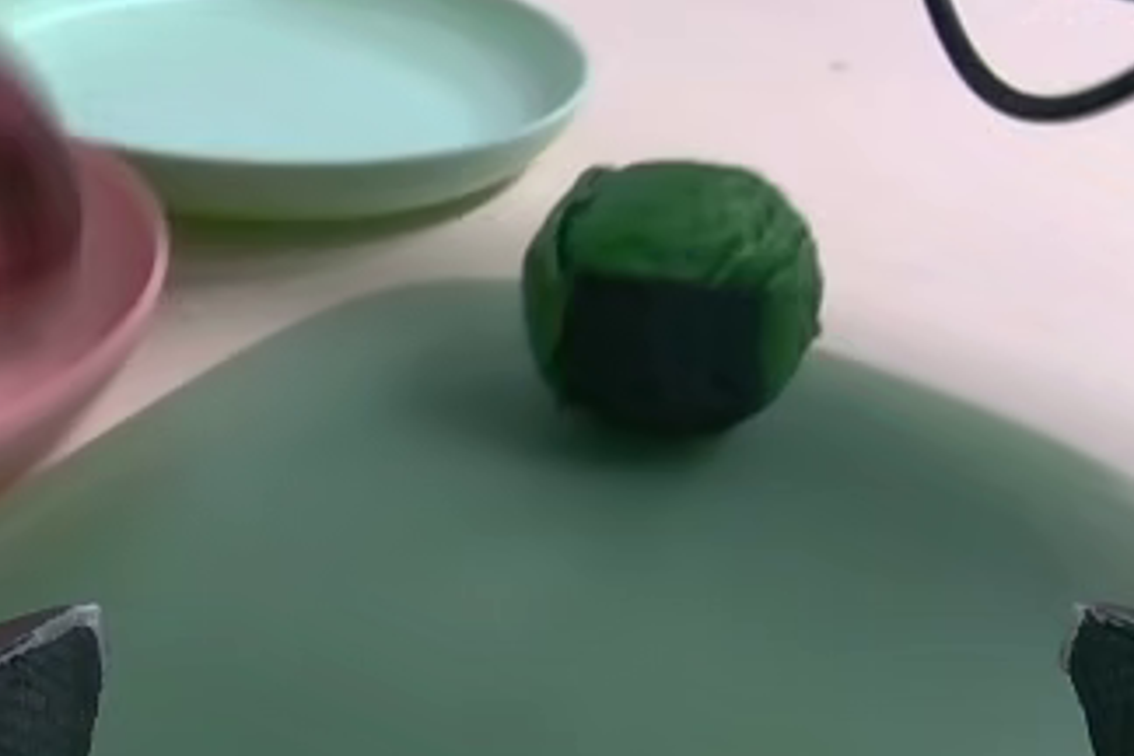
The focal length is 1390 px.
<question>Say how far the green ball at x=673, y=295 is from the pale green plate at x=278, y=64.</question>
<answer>24.2 cm</answer>
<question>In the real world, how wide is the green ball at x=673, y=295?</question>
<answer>Looks like 5.7 cm.</answer>
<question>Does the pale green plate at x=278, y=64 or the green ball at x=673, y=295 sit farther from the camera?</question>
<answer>Probably the pale green plate.</answer>
